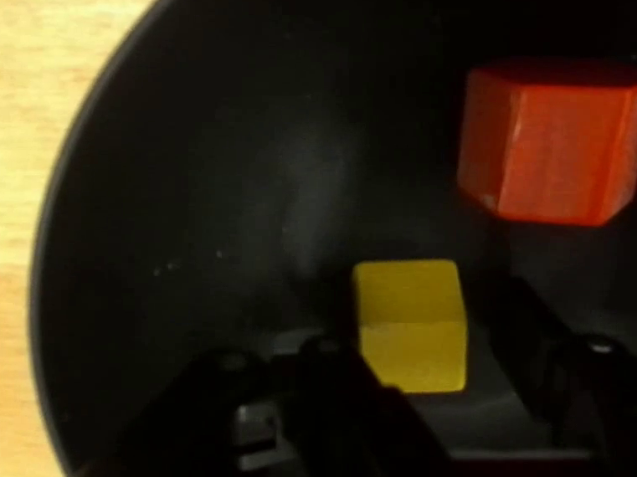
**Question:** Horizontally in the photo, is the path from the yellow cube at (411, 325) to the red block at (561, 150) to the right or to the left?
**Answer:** right

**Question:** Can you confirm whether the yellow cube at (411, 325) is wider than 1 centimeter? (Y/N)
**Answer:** Y

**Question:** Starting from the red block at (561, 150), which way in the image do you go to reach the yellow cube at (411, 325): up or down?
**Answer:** down

